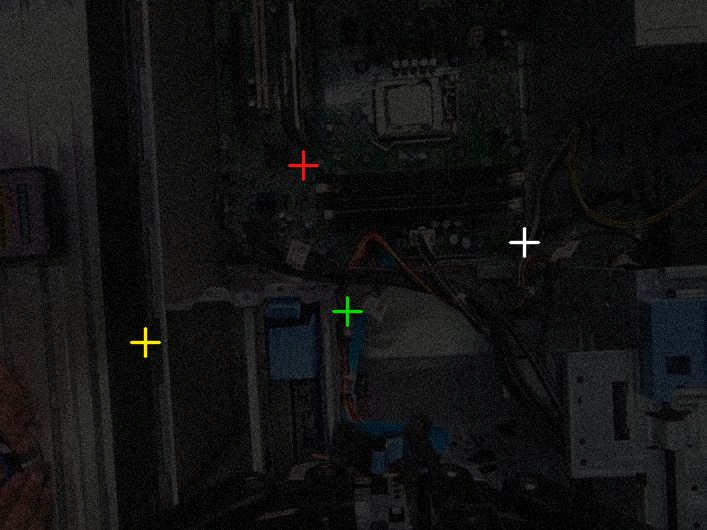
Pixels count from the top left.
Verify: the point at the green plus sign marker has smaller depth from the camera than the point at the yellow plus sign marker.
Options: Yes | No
No
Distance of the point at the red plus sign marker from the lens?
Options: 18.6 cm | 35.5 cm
35.5 cm
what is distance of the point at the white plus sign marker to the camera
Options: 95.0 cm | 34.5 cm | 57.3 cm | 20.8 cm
34.5 cm
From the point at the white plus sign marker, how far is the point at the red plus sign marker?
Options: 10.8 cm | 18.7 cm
18.7 cm
